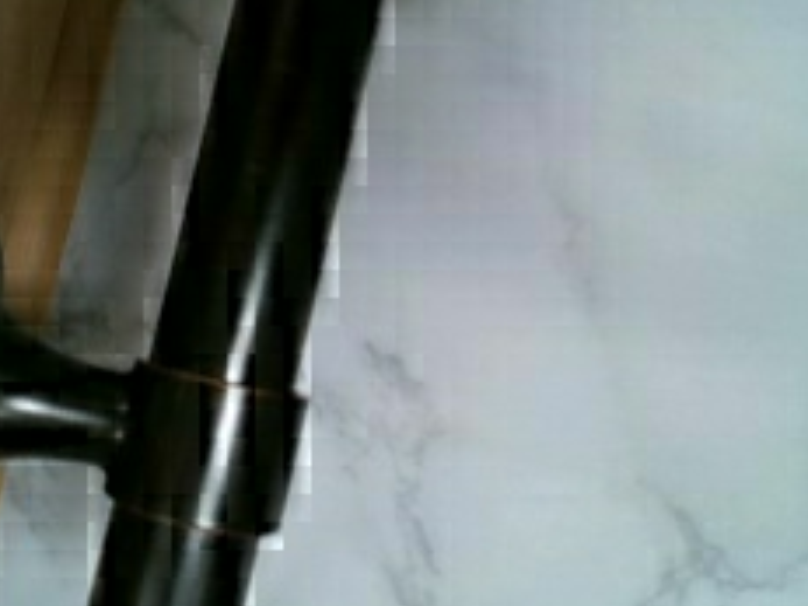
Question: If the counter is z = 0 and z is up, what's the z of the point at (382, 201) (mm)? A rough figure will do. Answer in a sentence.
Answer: Measured up from the counter, the point at (382, 201) is at 0 mm.

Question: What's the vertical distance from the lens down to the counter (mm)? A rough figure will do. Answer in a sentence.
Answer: The camera is 237 mm above the counter.

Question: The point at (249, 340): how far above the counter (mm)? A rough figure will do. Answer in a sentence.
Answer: The point at (249, 340) is 113 mm above the counter.

